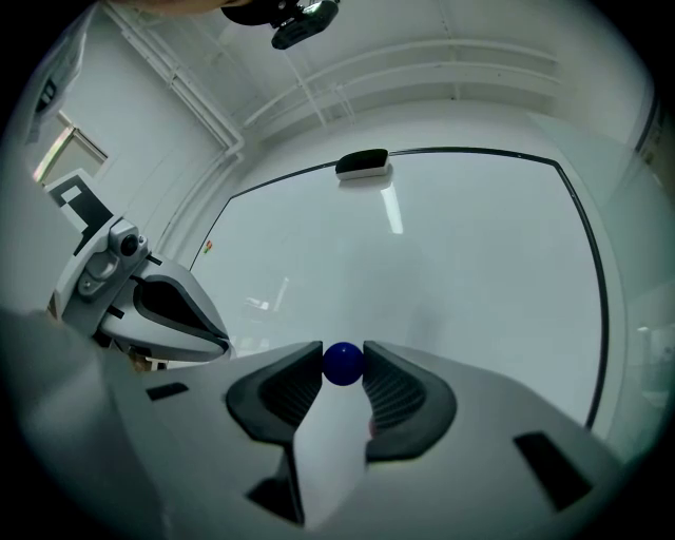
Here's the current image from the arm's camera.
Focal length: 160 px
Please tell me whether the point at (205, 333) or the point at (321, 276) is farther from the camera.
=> the point at (321, 276)
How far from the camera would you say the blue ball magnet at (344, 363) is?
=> 4.2 inches
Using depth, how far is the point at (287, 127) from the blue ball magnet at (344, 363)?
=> 104.6 inches
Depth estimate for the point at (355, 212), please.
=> 10.7 inches
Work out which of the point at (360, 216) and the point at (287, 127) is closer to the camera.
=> the point at (360, 216)
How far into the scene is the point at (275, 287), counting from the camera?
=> 11.0 inches
